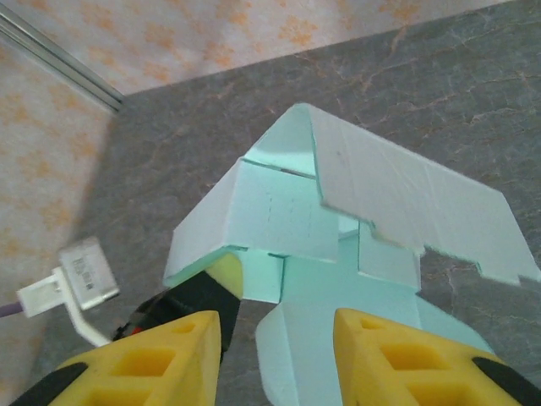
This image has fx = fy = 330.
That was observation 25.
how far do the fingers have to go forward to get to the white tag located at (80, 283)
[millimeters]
Estimated 87 mm.

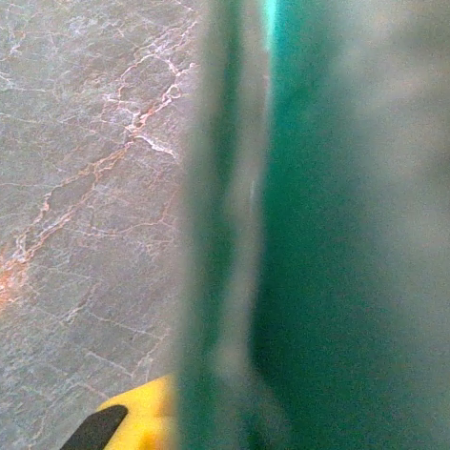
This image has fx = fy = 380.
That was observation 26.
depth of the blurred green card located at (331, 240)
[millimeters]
About 123 mm from the camera.

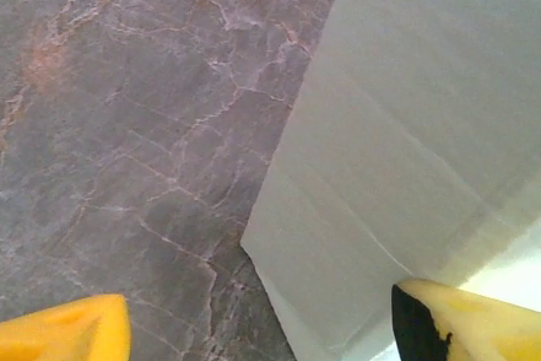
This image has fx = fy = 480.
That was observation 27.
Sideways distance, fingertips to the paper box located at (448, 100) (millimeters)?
Roughly 27 mm right for the paper box located at (448, 100).

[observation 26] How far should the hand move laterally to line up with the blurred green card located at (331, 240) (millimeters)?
Probably 25 mm right.

